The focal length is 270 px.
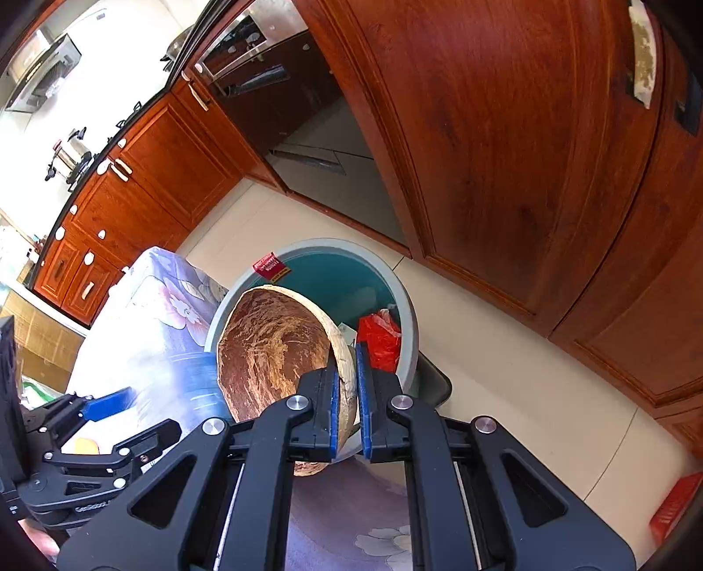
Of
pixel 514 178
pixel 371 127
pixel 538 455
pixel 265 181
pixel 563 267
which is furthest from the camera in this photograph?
pixel 265 181

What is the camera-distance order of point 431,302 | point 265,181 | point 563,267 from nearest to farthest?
1. point 563,267
2. point 431,302
3. point 265,181

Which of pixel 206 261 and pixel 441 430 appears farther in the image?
pixel 206 261

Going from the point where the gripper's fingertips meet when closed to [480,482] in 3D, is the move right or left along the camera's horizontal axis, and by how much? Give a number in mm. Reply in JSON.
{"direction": "right", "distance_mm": 32}

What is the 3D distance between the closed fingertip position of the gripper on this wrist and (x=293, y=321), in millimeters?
41

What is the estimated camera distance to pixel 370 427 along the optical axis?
6.9 centimetres

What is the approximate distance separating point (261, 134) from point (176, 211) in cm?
79.7

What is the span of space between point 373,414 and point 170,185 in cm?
142.5

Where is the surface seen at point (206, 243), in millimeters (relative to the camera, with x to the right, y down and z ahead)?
(-721, -205, 1249)

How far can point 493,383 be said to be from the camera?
1.669 ft

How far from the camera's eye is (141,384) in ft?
0.744

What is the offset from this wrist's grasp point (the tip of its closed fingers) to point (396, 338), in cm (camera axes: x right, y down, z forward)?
(4.9, 2.0, 14.0)

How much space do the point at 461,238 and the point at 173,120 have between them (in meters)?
1.316

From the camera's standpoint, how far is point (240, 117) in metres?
0.646

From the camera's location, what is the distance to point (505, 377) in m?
0.502

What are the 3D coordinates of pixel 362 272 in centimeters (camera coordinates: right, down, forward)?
(1.6, -1.1, 28.3)

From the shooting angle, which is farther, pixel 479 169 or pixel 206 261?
pixel 206 261

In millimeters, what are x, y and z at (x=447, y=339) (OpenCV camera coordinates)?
(239, 133, 602)

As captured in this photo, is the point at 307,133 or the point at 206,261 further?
the point at 206,261

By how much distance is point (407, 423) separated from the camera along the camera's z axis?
0.069 m

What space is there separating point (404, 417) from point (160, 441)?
0.152 meters

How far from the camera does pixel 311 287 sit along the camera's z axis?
13.56 inches

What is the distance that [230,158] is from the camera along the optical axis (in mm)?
1165

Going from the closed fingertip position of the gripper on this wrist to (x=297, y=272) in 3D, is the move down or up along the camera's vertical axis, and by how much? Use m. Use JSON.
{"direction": "up", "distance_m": 0.050}

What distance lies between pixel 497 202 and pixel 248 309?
0.304 meters

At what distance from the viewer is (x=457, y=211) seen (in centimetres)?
37.2

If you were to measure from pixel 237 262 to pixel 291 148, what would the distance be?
0.601 metres
